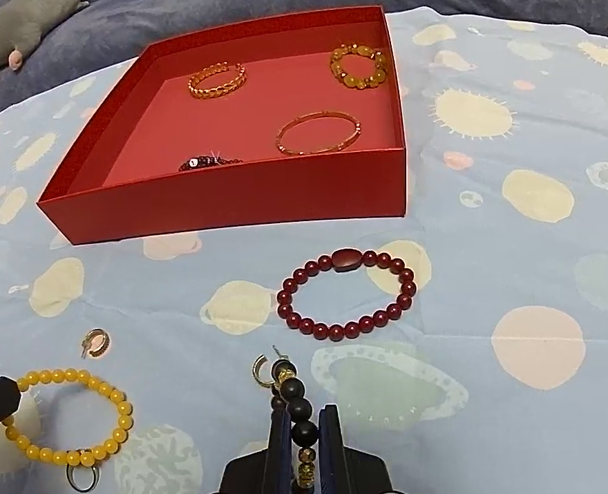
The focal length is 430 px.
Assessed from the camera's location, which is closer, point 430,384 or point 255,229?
point 430,384

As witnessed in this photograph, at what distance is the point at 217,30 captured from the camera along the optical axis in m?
0.39

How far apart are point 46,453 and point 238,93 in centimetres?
32.7

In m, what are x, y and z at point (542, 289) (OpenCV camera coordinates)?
(0.124, 0.018, 0.198)

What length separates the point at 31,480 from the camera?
17.9cm

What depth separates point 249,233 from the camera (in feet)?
0.85

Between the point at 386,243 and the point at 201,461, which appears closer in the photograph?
the point at 201,461

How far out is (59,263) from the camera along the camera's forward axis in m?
0.28

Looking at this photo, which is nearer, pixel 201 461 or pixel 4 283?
pixel 201 461

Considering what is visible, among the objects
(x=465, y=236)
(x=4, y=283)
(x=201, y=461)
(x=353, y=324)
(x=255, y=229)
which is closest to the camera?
(x=201, y=461)

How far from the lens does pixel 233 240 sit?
258mm

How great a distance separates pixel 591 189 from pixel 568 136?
0.06 m

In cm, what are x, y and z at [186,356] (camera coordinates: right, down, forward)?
(-6.2, 5.6, 21.3)

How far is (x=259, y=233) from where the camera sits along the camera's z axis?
0.842 ft

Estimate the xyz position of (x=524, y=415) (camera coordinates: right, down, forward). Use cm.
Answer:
(9.8, 7.1, 16.0)

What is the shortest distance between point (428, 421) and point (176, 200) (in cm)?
18.4

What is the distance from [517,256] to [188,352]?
18.4 cm

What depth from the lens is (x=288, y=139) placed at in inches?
12.32

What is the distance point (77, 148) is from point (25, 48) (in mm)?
987

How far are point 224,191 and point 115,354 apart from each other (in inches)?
4.41

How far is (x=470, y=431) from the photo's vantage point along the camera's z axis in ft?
0.53

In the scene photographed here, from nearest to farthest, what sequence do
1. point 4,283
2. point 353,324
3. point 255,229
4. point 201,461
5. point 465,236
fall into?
point 201,461, point 353,324, point 465,236, point 255,229, point 4,283

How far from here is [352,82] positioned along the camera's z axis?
0.34m
